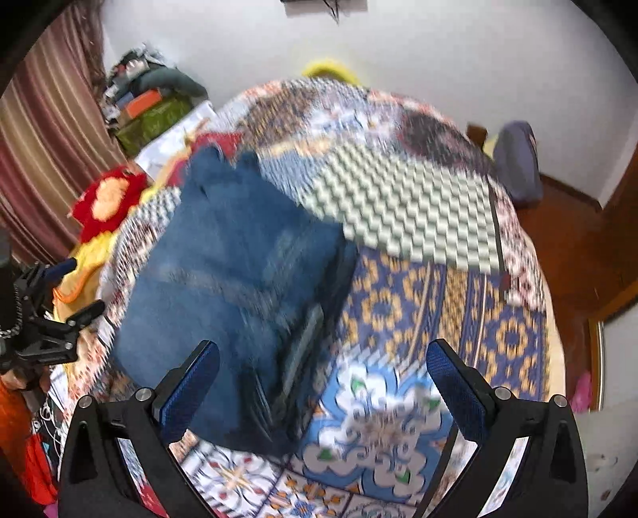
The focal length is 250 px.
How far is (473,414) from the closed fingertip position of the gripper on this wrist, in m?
0.086

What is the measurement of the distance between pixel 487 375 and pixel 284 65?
5.191 feet

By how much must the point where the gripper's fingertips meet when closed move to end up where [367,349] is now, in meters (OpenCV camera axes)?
(0.045, 0.043, 0.104)

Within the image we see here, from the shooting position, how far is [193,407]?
0.076 m

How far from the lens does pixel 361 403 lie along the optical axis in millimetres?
204

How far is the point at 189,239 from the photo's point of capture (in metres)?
0.219

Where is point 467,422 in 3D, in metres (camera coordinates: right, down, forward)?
(0.052, 0.054, 0.063)

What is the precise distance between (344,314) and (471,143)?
1.762 ft

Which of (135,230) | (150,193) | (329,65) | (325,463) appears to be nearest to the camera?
(325,463)

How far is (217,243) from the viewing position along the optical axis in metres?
0.203

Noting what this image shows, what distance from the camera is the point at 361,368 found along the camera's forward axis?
0.735 feet

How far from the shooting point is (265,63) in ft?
3.376

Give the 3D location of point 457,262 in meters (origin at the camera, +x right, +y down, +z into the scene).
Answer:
(0.161, -0.009, 0.258)

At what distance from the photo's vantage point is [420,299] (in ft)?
0.806

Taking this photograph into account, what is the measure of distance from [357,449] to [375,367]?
83 millimetres

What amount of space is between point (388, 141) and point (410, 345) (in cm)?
35.2

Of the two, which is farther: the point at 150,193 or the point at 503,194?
the point at 150,193

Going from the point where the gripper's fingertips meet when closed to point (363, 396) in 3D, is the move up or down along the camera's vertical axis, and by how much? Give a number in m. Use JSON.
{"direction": "down", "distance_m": 0.084}

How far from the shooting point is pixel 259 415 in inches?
5.52

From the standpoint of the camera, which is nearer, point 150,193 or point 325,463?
point 325,463

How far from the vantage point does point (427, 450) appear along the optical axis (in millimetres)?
161

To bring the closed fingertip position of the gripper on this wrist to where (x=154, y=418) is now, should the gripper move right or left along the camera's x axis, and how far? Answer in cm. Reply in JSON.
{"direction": "left", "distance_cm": 5.4}

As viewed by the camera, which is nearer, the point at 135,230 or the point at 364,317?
the point at 364,317

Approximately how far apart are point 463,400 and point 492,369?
0.175 meters

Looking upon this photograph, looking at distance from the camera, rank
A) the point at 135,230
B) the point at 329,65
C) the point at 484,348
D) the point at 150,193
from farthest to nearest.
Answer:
the point at 329,65
the point at 150,193
the point at 135,230
the point at 484,348

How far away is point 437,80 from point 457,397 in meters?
1.437

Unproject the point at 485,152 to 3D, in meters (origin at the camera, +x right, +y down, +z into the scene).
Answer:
(0.899, -0.647, 1.009)
